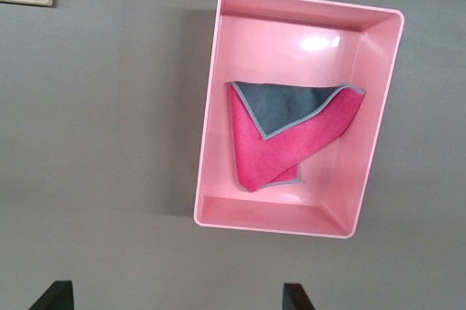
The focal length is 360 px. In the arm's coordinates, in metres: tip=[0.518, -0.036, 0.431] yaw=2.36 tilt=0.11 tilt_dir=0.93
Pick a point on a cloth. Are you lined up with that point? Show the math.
Cloth: at (285, 138)
Where the gripper would land: (191, 138)
Offset right in the picture ≈ 0.151 m
Offset up in the picture ≈ 0.000 m
Picture right, in the arm's axes = (cos(yaw), sin(yaw)) = (cos(2.36), sin(2.36)) = (-0.710, 0.704)
Picture up, in the arm's axes = (-sin(yaw), cos(yaw)) = (-0.704, -0.710)
Move = offset right · picture right + offset up · picture up = 0.151 · (-0.710, 0.704) + 0.000 · (-0.704, -0.710) = (-0.107, 0.106) m
Goal = tip + move = (0.518, -0.036) + (-0.107, 0.106) = (0.411, 0.070) m
Length of the move = √((-0.107)² + 0.106²) = 0.151 m
Lined up (within 0.02 m)? 0.151 ≥ 0.02, so no
